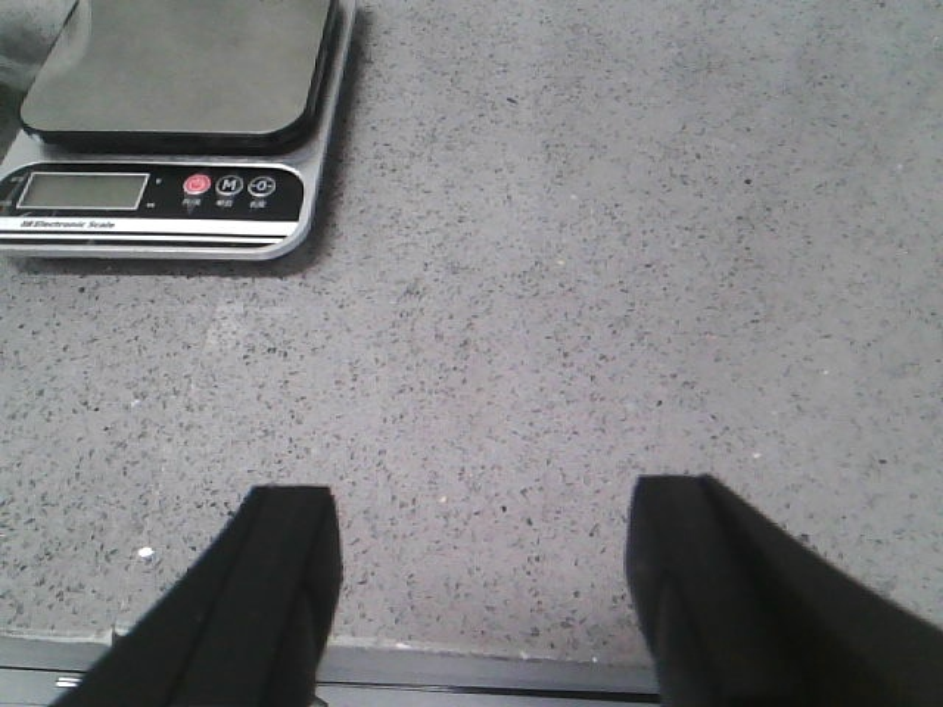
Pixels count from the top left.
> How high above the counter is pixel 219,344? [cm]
Approx. 0.0 centimeters
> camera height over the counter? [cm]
Approx. 25.4 centimeters
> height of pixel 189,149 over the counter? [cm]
Approx. 2.7 centimeters
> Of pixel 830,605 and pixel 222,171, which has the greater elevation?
Pixel 830,605
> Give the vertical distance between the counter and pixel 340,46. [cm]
Approx. 2.2 centimeters
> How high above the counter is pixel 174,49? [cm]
Approx. 3.6 centimeters
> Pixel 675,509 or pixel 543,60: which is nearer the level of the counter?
Pixel 543,60
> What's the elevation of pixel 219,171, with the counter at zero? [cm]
Approx. 2.3 centimeters
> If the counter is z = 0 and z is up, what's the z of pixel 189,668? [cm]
Approx. 17.8 centimeters
